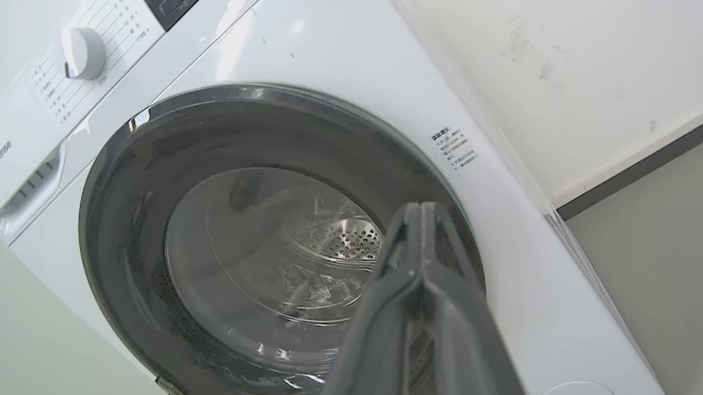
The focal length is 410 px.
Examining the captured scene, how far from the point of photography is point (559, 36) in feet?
2.826

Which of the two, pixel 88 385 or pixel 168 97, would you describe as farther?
pixel 88 385

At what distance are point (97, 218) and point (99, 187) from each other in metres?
0.041

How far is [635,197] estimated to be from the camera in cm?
90.7

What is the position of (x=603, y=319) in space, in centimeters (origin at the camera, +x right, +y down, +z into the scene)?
(30.6, 15.0, 46.6)

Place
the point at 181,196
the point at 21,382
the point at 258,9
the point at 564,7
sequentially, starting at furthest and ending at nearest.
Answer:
the point at 21,382 > the point at 564,7 > the point at 181,196 > the point at 258,9

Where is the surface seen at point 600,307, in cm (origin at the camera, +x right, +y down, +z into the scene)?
(29.8, 13.3, 45.9)

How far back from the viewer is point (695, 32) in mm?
791

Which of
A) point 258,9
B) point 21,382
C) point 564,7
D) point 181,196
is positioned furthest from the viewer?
point 21,382

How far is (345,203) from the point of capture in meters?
0.526

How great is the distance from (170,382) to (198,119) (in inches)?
15.30

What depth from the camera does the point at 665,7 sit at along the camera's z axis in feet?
2.589

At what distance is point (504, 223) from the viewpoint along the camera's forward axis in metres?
0.441

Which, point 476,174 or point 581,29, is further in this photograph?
point 581,29

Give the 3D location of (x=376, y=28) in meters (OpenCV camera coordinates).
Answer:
(0.023, -0.160, 0.390)

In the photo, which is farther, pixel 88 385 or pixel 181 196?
pixel 88 385

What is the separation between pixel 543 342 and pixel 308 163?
365mm

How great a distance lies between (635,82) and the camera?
85.9 cm

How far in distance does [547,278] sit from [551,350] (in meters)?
0.112

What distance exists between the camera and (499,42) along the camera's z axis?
0.896 meters

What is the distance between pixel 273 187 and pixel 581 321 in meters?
0.415

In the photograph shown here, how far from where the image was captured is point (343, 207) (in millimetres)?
531

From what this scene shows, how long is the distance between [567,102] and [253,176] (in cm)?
76.1
